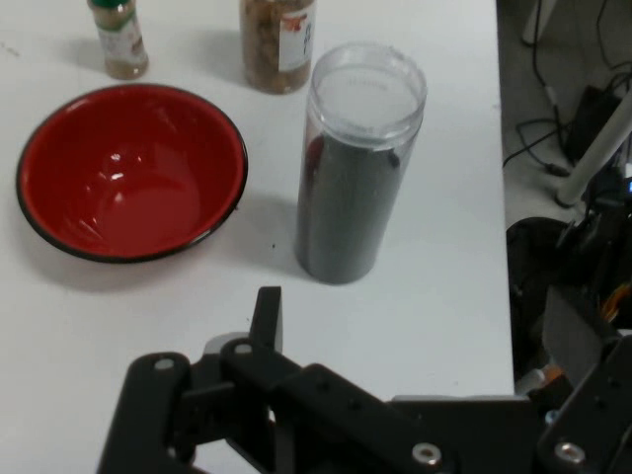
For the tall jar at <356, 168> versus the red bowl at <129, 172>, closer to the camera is the tall jar.
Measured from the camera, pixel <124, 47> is 20.0in away.
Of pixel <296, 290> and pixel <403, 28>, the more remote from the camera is pixel <403, 28>.
